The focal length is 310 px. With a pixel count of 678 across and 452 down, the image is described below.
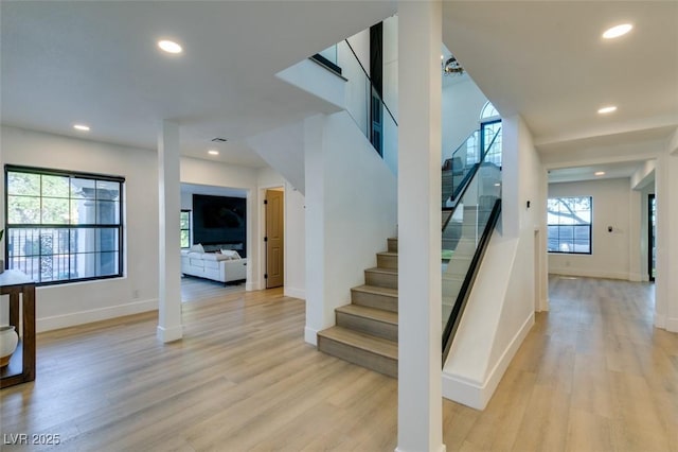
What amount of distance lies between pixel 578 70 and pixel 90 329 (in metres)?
6.02

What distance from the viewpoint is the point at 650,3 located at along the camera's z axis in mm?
1729

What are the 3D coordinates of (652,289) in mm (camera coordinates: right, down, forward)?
(6514, 1312, 6441)

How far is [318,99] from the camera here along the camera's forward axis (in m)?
3.13

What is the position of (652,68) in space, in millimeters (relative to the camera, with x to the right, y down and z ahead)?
(2447, -1230, 2420)

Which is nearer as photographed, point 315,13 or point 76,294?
point 315,13

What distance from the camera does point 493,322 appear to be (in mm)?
2678

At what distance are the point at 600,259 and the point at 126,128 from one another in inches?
418

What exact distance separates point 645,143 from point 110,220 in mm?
7634

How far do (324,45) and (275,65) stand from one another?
1.53 ft

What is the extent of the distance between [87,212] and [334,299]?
3902 millimetres

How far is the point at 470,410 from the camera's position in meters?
2.27

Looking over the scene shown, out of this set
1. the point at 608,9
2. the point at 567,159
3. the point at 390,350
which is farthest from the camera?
the point at 567,159

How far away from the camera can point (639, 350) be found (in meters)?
3.34

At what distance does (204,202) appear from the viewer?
11148mm

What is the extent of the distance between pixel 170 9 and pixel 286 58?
0.81 metres

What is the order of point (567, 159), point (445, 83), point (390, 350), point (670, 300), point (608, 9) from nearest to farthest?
point (608, 9)
point (390, 350)
point (670, 300)
point (567, 159)
point (445, 83)

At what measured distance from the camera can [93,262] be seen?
15.1 ft

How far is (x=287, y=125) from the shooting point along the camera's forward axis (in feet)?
12.7

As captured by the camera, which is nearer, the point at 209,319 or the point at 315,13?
the point at 315,13

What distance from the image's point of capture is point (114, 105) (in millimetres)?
3197

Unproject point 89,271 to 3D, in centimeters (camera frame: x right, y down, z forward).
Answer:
(-367, 66, 455)

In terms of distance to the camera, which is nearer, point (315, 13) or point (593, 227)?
point (315, 13)
